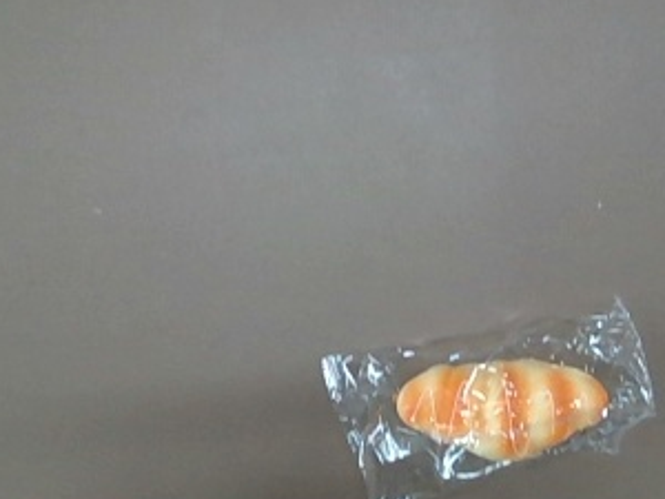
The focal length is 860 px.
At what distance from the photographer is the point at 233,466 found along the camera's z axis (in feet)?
1.900

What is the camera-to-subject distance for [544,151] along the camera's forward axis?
561mm

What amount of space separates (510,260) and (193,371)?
0.729 ft

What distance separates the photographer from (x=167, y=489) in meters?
0.582

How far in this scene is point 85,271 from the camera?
57.7 cm

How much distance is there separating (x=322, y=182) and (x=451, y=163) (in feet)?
0.280

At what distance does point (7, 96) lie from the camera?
1.877 feet

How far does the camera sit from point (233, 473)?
1.901 ft

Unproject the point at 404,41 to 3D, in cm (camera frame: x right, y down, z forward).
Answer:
(4.7, -13.7, 56.0)

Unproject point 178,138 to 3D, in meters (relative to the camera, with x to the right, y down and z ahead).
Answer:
(-0.102, -0.074, 0.569)

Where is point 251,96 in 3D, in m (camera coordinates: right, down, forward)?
(-0.054, -0.101, 0.566)

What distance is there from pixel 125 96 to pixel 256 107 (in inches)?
3.46

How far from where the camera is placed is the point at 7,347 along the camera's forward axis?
581mm

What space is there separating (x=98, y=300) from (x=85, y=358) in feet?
0.131

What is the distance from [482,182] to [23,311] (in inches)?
12.53

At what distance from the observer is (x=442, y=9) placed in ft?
1.829

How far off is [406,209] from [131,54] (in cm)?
20.9

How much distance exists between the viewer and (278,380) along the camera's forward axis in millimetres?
575
